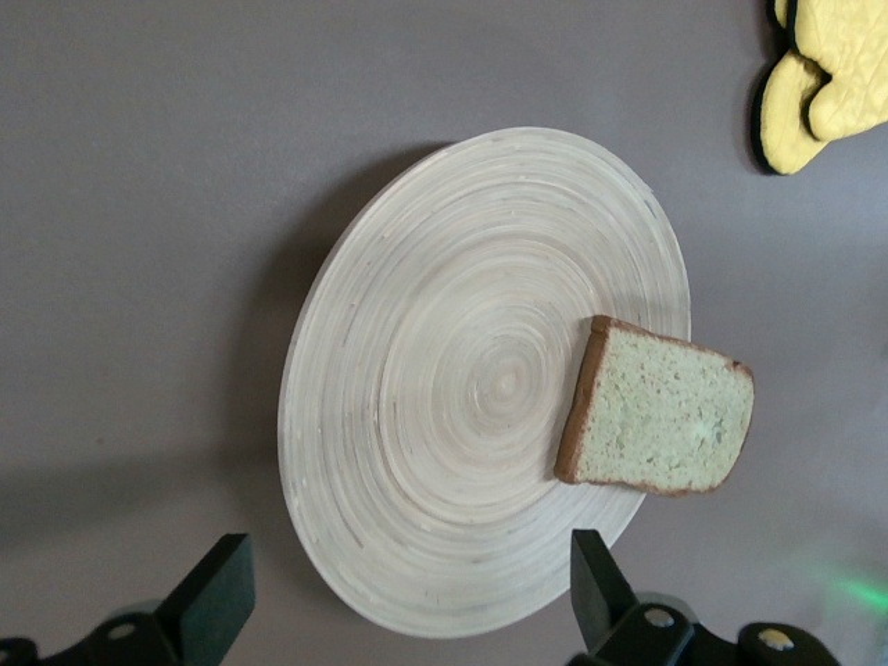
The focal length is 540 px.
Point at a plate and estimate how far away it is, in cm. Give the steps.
Pixel: (439, 343)
Edge pixels: (405, 633), (550, 129)
Size in the image = sqrt((550 - 405)**2 + (633 - 129)**2) = 524 px
Actual size ~ 29.1 cm
Depth = focal length * actual size / size in the image = 540 * 29.1 / 524 = 30.0 cm
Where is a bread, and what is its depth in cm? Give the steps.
Pixel: (658, 419)
Edge pixels: (640, 488), (679, 341)
Size in the image = sqrt((679 - 640)**2 + (488 - 341)**2) = 152 px
Actual size ~ 10.7 cm
Depth = focal length * actual size / size in the image = 540 * 10.7 / 152 = 38.0 cm
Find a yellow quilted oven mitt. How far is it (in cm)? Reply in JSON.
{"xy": [840, 33], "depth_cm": 45.9}
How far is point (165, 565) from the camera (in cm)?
26.2
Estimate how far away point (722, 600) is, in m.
0.58
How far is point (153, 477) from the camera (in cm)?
25.2
